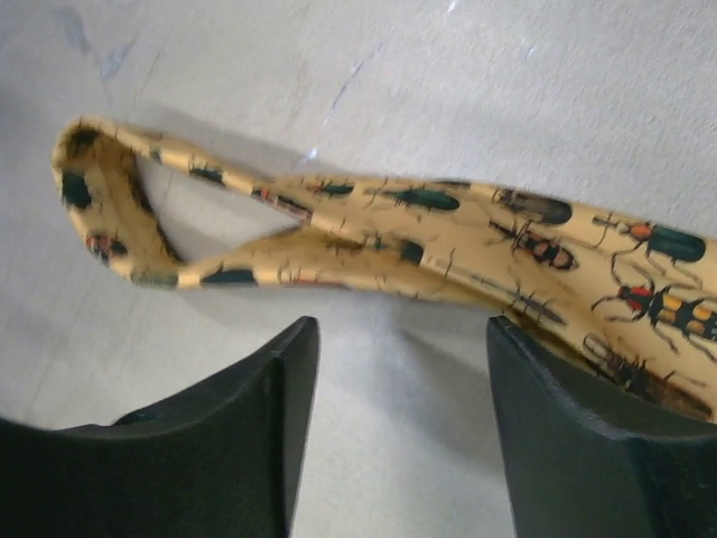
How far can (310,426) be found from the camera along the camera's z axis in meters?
0.188

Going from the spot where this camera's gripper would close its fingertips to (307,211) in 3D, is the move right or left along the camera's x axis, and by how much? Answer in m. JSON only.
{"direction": "left", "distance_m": 0.030}

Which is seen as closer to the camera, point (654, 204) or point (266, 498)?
point (266, 498)

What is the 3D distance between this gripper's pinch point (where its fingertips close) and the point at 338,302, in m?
0.039

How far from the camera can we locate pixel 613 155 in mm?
131

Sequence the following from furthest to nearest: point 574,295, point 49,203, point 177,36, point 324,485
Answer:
point 49,203
point 177,36
point 324,485
point 574,295

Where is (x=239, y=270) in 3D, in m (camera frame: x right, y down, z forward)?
(-0.037, 0.001, 0.158)

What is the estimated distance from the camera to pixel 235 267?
158 mm

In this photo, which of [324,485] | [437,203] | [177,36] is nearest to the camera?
[437,203]

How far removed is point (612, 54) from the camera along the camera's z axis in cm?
13.1

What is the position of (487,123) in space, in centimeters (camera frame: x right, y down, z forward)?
(4.1, -4.6, 15.1)

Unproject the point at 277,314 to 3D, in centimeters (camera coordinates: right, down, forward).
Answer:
(-3.2, 1.8, 19.7)

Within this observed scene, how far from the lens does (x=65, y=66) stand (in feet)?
0.902

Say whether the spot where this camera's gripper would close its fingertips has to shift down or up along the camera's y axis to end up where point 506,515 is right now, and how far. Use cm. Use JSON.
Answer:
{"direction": "down", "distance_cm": 6.0}

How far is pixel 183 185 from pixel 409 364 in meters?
0.133

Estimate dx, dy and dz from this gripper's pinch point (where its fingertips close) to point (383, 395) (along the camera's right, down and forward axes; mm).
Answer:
(-5, 27, 22)

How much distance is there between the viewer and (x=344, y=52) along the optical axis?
18.0 cm

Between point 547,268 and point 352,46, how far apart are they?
0.108m

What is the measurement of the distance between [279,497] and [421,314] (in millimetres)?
77

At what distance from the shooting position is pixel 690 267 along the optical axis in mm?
116

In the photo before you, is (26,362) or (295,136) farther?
(26,362)

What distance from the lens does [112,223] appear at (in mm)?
215

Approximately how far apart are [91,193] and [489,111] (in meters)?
0.169

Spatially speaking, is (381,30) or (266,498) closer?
(266,498)

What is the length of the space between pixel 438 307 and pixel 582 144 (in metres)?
0.067

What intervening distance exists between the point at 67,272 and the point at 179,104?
0.383ft

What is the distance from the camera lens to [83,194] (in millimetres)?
216
